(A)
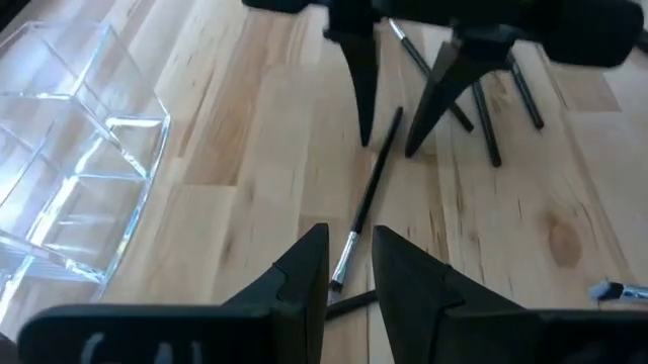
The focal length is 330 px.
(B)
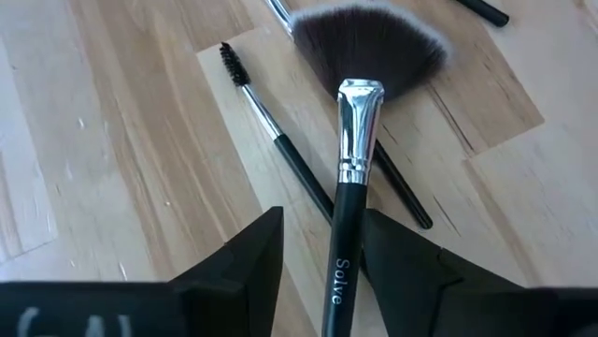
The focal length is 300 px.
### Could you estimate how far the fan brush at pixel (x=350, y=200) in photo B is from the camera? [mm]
Approx. 114 mm

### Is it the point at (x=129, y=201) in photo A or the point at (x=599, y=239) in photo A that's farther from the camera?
The point at (x=129, y=201) in photo A

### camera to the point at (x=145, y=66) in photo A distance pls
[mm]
Approx. 286 mm

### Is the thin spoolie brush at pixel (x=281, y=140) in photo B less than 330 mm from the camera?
Yes

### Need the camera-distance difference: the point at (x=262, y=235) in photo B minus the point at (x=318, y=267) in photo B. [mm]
Approx. -47 mm

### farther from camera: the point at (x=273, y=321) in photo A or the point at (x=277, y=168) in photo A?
The point at (x=277, y=168) in photo A

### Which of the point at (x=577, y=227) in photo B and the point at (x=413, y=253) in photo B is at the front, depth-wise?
The point at (x=413, y=253) in photo B

